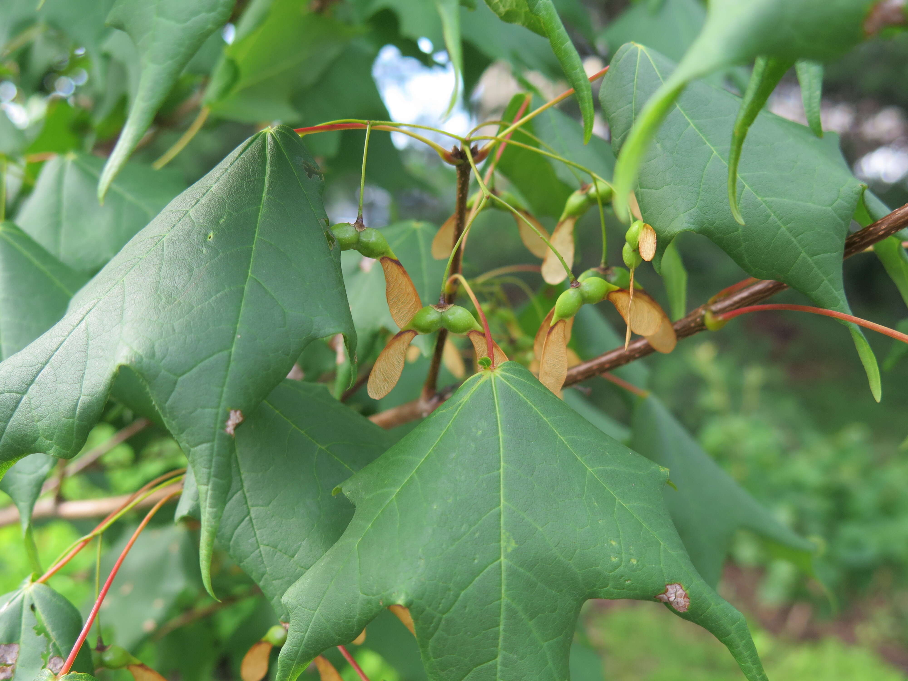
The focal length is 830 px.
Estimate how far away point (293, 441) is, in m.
0.209
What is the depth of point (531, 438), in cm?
19.1
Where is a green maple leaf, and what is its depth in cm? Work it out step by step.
Position in the image: (769, 185)
Edge pixels: (608, 71), (878, 371)
Span in the image = sqrt((878 - 608)**2 + (371 - 71)**2) = 404 px
Actual span ~ 9.7 cm
Distance from the camera = focal length * actual span / span in the image = 830 * 9.7 / 404 = 19.9 cm
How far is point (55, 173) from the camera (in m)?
0.301
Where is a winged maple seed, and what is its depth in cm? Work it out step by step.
Position in the image: (562, 248)
Edge pixels: (550, 283), (570, 215)
Span in the image = sqrt((570 - 550)**2 + (283 - 215)**2) = 71 px
Actual span ~ 2.0 cm
Distance from the camera = focal length * actual span / span in the image = 830 * 2.0 / 71 = 23.4 cm
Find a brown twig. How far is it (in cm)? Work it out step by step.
Position in the image: (456, 269)
Edge pixels: (429, 412), (461, 153)
Span in the image = sqrt((461 - 429)**2 + (412 - 153)**2) = 261 px
Actual span ~ 7.1 cm
Distance from the camera = focal length * actual span / span in the image = 830 * 7.1 / 261 = 22.6 cm
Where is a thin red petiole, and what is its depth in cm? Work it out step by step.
Position in the image: (103, 523)
Edge pixels: (37, 581), (184, 469)
Span in the image = sqrt((184 - 37)**2 + (581 - 469)**2) = 185 px
Actual span ~ 4.9 cm
Distance from the camera = focal length * actual span / span in the image = 830 * 4.9 / 185 = 22.0 cm
